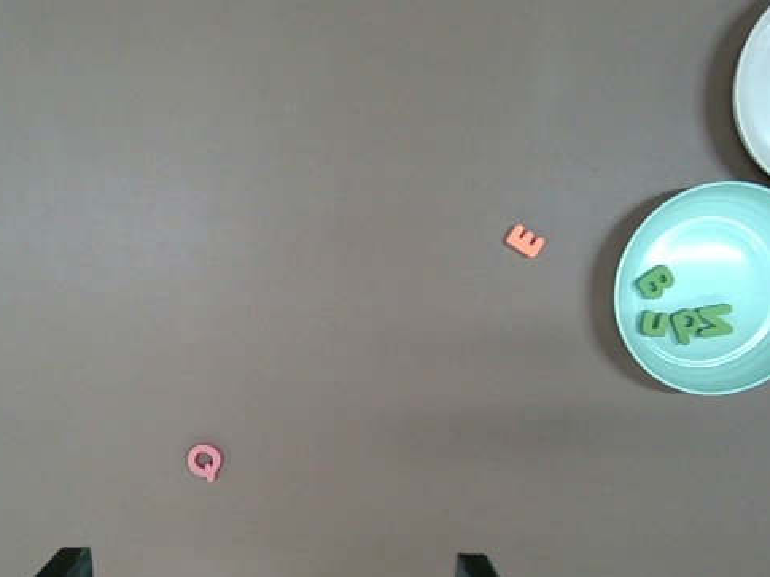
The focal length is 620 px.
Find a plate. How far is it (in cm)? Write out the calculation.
Location: (716, 275)
Edge pixels: (715, 183), (715, 393)
Span in the image = 393 − 183 = 210 px
Real span ≈ 19.7 cm
Depth = focal length × real span / span in the image = 620 × 19.7 / 210 = 58.2 cm
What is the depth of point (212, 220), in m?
0.591
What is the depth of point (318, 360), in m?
0.608
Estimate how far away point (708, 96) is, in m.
0.573
